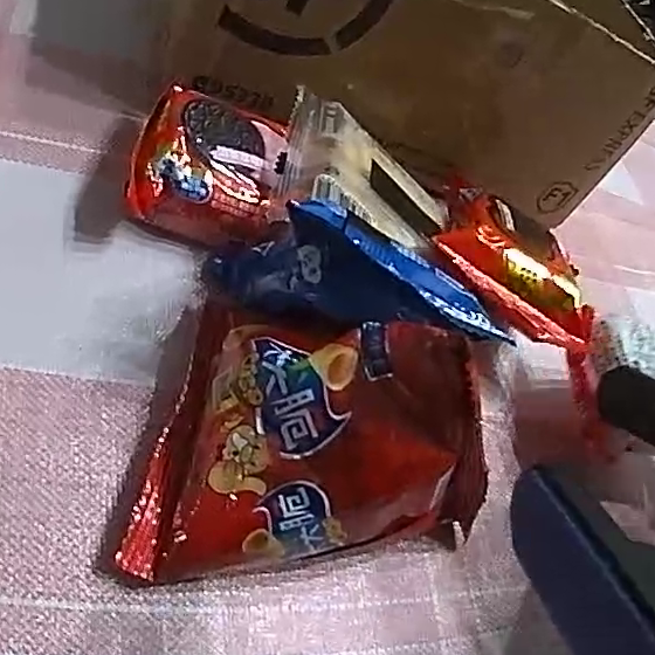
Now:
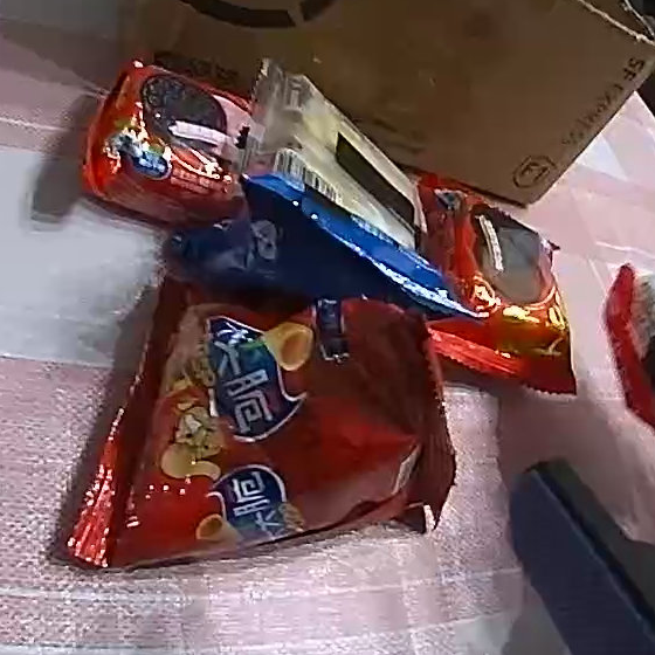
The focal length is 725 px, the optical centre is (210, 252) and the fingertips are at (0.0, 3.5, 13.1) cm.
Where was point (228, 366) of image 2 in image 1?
[275, 386]
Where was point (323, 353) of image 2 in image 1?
[367, 374]
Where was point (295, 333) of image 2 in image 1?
[340, 355]
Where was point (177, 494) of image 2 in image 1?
[222, 509]
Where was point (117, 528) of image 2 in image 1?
[164, 542]
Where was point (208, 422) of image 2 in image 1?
[254, 440]
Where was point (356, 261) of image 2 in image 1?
[397, 285]
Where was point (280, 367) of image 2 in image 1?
[326, 387]
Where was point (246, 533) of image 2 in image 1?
[290, 547]
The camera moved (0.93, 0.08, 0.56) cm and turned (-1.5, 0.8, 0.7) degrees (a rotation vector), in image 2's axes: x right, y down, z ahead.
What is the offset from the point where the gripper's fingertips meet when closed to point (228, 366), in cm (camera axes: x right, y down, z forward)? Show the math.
In image 1: (275, 386)
Lens distortion: small
Without the rotation = (275, 386) rotated by (1.5, -0.8, -0.7) degrees = (266, 366)
Parallax in x = 266 - 228 = 38 px
Pixels from centre = 266 - 210 = 56 px
Depth = (focal length * move right - pixels from centre * move ahead) / parallax = (725 * 0.93 - 56 * 0.56) / 38 = (674.25 - 31.36) / 38 = 642.89 / 38 = 16.9 cm
Right of the camera = (x - centre x) * depth / focal length = (228 - 210) * 16.9 / 725 = 0.4 cm
Down from the camera = (y - centre y) * depth / focal length = (366 - 252) * 16.9 / 725 = 2.7 cm
From the fingertips = (right, down, depth) - fingertips = (0.4, 2.7, 16.9) - (0.0, 3.5, 13.1) = (0.4, -0.8, 3.8) cm
Between the fingers? no
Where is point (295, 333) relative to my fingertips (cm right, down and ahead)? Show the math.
In image 1: (340, 355)
Lens distortion: small
Without the rotation = (340, 355) rotated by (1.5, -0.8, -0.7) degrees = (330, 334)
Parallax in x = 330 - 295 = 35 px
Pixels from centre = 330 - 210 = 120 px
Depth = (focal length * move right - pixels from centre * move ahead) / parallax = (725 * 0.93 - 120 * 0.56) / 35 = (674.25 - 67.2) / 35 = 607.05 / 35 = 17.3 cm
Right of the camera = (x - centre x) * depth / focal length = (295 - 210) * 17.3 / 725 = 2.0 cm
Down from the camera = (y - centre y) * depth / focal length = (333 - 252) * 17.3 / 725 = 1.9 cm
From the fingertips = (right, down, depth) - fingertips = (2.0, 1.9, 17.3) - (0.0, 3.5, 13.1) = (2.0, -1.6, 4.2) cm
Between the fingers? no
